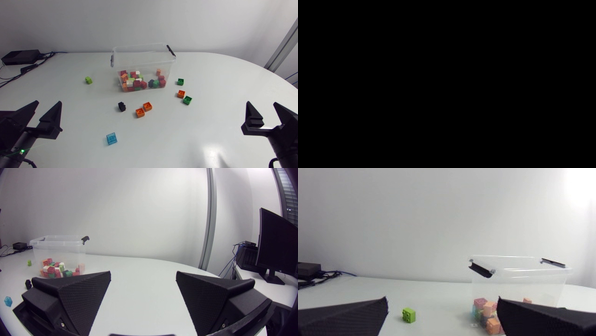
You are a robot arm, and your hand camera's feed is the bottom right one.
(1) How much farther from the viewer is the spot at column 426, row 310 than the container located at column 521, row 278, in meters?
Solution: 0.156
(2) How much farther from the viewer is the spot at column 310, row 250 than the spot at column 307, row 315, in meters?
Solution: 0.674
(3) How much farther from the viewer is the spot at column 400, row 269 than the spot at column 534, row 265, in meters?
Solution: 0.228
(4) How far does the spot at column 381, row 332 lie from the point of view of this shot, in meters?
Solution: 0.363
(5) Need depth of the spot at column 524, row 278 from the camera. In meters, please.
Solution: 0.356
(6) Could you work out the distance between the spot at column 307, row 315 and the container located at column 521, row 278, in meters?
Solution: 0.378
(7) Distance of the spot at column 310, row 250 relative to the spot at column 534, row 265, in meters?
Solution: 1.059
